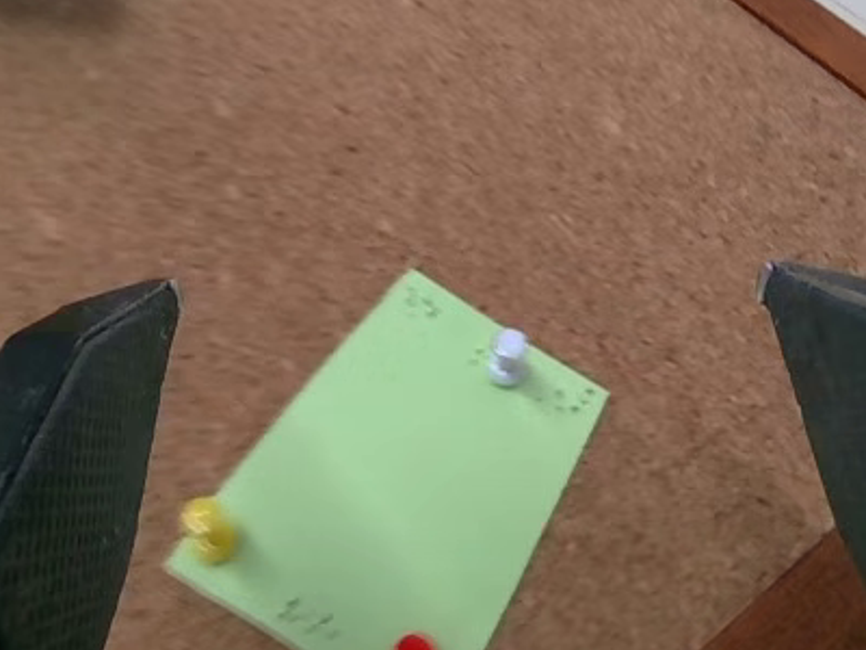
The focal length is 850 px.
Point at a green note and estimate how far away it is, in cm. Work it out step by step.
Pixel: (390, 508)
Endpoints: (287, 411), (521, 574)
Apparent size = sqrt((521 - 287)**2 + (574 - 411)**2) = 285 px
Physical size ~ 5.2 cm
Distance from the camera = focal length * physical size / apparent size = 850 * 5.2 / 285 = 15.5 cm
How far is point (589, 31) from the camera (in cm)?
23.2
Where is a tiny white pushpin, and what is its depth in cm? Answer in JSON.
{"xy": [512, 345], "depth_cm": 16.2}
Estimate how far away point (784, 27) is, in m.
0.234
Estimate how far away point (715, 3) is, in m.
0.241
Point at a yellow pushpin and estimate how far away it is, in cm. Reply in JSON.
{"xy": [213, 536], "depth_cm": 14.5}
